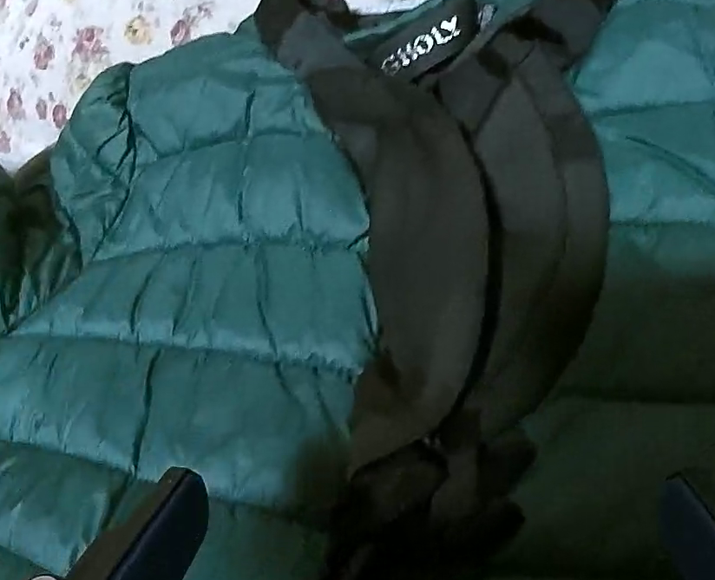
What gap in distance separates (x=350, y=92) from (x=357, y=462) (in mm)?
146

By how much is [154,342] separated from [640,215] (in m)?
0.179

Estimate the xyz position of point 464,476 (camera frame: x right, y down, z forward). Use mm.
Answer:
(27, 49, 132)

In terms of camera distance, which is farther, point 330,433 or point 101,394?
point 101,394

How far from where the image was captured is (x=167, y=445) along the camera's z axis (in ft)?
0.557

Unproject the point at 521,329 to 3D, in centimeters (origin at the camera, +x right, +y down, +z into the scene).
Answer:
(4.6, 1.1, 14.5)

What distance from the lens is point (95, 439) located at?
179mm

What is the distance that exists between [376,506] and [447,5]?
18.6 cm

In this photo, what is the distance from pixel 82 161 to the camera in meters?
0.270

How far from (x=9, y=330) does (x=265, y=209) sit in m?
0.142

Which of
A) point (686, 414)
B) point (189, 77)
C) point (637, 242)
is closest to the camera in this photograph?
point (686, 414)

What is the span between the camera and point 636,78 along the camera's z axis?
16.1 cm

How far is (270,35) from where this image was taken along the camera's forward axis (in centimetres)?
23.3

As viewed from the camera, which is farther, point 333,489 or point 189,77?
point 189,77

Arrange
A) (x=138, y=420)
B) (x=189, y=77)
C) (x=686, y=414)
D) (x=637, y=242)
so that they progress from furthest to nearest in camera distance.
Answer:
(x=189, y=77), (x=138, y=420), (x=637, y=242), (x=686, y=414)

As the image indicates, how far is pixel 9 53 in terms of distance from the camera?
37.4cm

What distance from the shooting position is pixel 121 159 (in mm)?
262

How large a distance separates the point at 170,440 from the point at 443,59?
0.566 feet

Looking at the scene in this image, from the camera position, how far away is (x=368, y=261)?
0.596ft

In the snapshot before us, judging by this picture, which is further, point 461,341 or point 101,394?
point 101,394

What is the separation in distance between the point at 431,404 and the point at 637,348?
0.194 feet

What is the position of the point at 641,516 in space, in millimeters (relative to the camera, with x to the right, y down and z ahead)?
(70, 57, 111)

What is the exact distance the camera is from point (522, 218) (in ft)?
0.518
